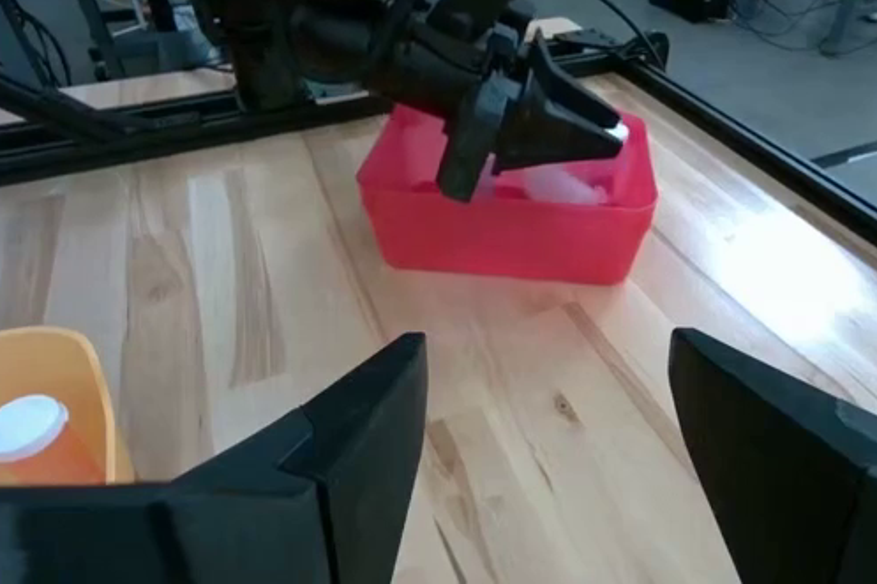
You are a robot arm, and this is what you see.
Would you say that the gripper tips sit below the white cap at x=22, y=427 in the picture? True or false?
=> False.
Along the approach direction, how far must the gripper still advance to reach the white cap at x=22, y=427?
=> Depth-wise, along the approach, the white cap at x=22, y=427 lies in front of the fingers by 88 millimetres.
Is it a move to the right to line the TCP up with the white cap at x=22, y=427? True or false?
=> false
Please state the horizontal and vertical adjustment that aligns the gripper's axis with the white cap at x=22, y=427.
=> To center the white cap at x=22, y=427 on the tool axis, the gripper moves 198 millimetres to the left and 82 millimetres down.
